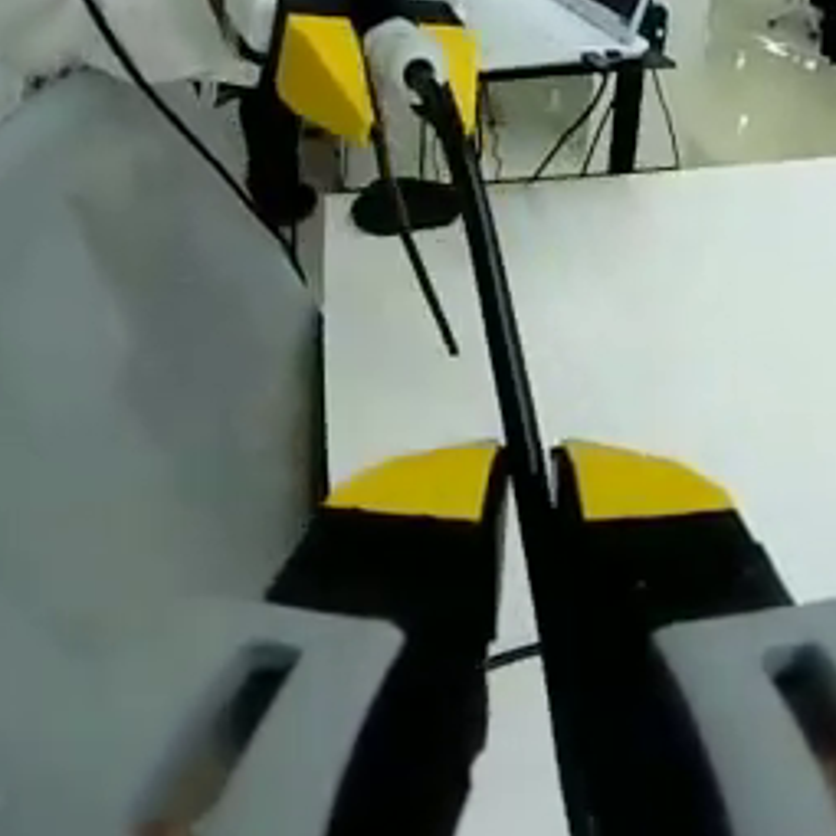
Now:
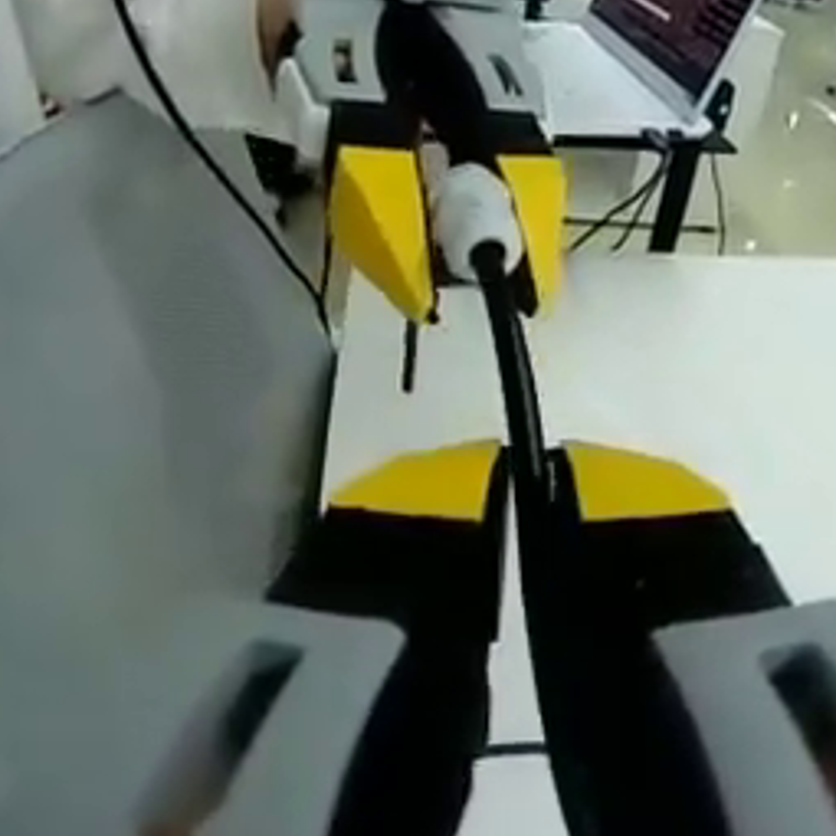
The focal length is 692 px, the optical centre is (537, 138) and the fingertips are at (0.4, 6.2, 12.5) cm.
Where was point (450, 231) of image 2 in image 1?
[385, 56]
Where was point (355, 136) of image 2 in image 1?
[299, 8]
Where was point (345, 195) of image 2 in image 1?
[294, 48]
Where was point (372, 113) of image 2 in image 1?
out of view
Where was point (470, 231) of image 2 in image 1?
[401, 53]
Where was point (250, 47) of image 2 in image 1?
out of view
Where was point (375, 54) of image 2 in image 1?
out of view
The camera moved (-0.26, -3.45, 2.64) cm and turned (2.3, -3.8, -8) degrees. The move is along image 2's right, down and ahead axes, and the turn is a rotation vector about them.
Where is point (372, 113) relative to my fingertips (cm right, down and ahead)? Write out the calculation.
Match in image 1: out of view, so can't triangulate
Estimated depth ≈ 19.4 cm
Right of the camera = (x − centre x) × depth ÷ focal length = (372 − 537) × 19.4 ÷ 692 = -4.6 cm
Down from the camera = (y − centre y) × depth ÷ focal length = (113 − 138) × 19.4 ÷ 692 = -0.7 cm
From the fingertips = (right, down, depth) − fingertips = (-4.6, -0.7, 19.4) − (0.4, 6.2, 12.5) = (-5.0, -6.9, 6.9) cm
Would closing now pinch that exact spot? no
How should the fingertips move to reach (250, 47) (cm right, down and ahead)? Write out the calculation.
Match in image 1: out of view, so can't triangulate
Estimated depth ≈ 28.9 cm
Right of the camera ≈ -12.8 cm
Down from the camera ≈ -4.1 cm
From the fingertips = (right, down, depth) − fingertips = (-12.8, -4.1, 28.9) − (0.4, 6.2, 12.5) = (-13.2, -10.3, 16.4) cm
Would closing now pinch that exact spot? no
